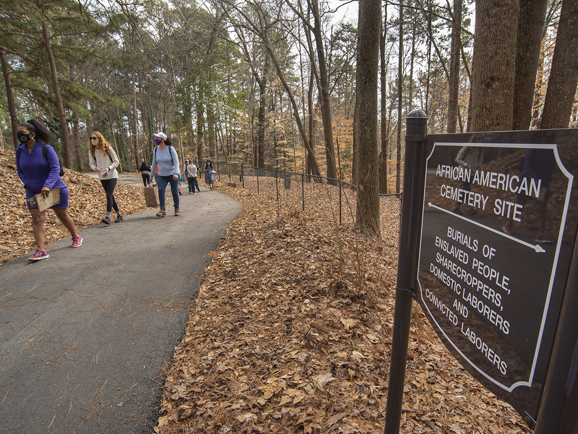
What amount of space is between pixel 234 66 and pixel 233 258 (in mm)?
24626

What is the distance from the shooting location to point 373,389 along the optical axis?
241cm

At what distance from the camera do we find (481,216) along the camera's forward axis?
1037 millimetres

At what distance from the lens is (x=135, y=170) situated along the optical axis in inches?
1747

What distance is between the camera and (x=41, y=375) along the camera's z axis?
2512 mm

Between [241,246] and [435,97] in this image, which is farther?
[435,97]

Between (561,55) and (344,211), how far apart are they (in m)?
6.10

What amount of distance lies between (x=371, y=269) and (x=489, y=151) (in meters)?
4.26

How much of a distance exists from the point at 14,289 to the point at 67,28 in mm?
14847

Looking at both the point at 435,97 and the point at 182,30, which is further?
the point at 435,97

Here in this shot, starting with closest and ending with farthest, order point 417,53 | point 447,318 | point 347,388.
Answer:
point 447,318 → point 347,388 → point 417,53

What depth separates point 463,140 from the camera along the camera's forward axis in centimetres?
115

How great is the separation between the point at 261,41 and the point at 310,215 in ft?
28.6

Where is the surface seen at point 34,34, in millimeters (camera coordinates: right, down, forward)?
(-10729, -7678, 12219)

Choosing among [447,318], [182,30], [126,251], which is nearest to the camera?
[447,318]

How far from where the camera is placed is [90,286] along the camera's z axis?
4027 mm

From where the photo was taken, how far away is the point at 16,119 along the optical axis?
1341 centimetres

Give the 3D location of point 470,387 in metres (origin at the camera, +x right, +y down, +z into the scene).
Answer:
(1.62, 1.52, 2.58)

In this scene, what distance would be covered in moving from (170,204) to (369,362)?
34.0ft

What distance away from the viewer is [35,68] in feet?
42.7

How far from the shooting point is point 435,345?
311cm

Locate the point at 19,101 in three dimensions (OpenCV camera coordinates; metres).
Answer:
(-20.55, -8.78, 22.11)

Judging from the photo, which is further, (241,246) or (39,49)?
(39,49)
